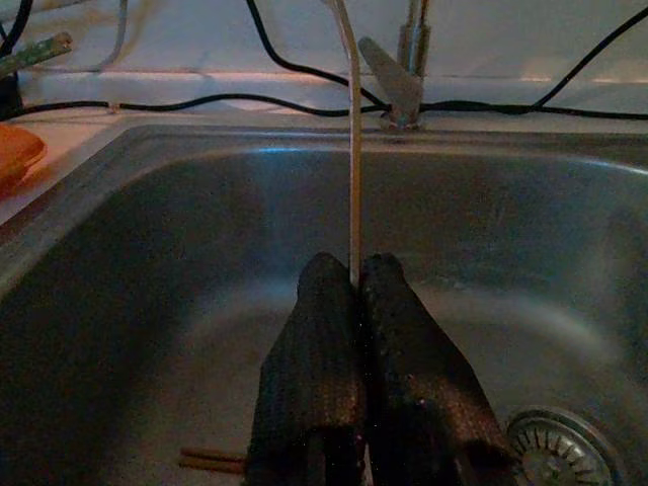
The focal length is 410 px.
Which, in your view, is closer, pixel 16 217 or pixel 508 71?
pixel 16 217

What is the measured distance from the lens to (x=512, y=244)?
1.299 feet

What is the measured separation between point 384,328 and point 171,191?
0.974 ft

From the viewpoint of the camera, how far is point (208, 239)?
0.364 m

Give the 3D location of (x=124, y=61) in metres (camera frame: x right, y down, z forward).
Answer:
(-0.197, -0.176, 0.399)

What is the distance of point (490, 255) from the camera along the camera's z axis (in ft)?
1.332

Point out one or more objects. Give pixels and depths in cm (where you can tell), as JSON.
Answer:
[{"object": "thin wooden stick", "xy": [352, 152]}, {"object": "drain", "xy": [568, 441], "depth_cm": 33.9}]

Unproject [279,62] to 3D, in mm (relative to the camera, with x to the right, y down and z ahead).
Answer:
(-37, -152, 346)

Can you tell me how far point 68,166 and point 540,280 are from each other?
43.5cm

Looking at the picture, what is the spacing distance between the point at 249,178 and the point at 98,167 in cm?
11.8

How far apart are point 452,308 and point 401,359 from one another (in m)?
0.384

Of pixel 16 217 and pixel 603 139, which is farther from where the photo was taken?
pixel 603 139

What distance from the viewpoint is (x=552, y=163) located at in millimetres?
356

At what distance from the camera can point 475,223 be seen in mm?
390

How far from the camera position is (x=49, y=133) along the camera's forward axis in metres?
0.362

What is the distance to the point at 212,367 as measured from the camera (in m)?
0.369

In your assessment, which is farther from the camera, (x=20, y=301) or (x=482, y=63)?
(x=482, y=63)

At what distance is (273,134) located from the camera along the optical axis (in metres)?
0.371
